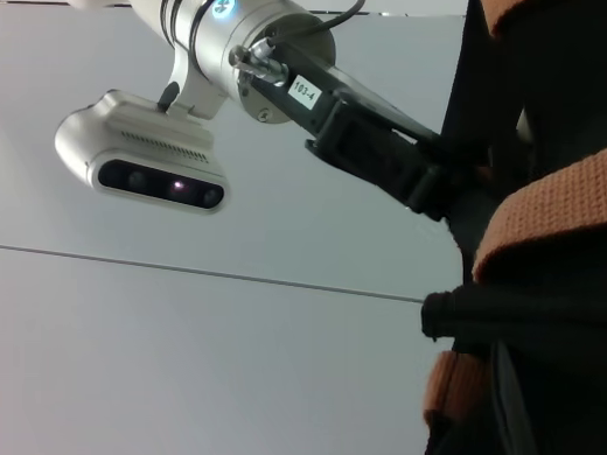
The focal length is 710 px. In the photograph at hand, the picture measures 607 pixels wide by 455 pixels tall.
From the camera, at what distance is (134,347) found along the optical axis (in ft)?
2.15

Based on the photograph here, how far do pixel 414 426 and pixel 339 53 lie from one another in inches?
17.11

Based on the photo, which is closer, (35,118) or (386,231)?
(386,231)

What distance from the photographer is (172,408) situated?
2.028 ft

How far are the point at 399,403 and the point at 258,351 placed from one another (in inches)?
5.19

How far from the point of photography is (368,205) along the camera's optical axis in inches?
27.67

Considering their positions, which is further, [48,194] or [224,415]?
[48,194]

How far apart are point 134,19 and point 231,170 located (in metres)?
0.28

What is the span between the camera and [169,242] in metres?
0.71

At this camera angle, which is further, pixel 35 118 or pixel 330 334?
pixel 35 118

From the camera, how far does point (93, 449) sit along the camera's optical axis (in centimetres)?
60.6

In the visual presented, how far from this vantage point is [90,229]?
731 millimetres

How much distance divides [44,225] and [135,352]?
0.615 ft

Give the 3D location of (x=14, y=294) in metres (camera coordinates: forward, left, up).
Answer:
(0.700, 0.284, -0.066)

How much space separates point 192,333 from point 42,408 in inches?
5.69

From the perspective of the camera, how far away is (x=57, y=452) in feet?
2.00

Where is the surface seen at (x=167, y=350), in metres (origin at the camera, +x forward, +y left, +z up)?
(0.649, 0.124, -0.113)

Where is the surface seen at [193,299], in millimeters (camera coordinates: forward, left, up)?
(674, 105, -68)

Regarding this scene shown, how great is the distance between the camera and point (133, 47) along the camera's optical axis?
86.4cm

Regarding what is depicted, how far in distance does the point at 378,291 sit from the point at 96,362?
26.6cm

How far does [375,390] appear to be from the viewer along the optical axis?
605mm
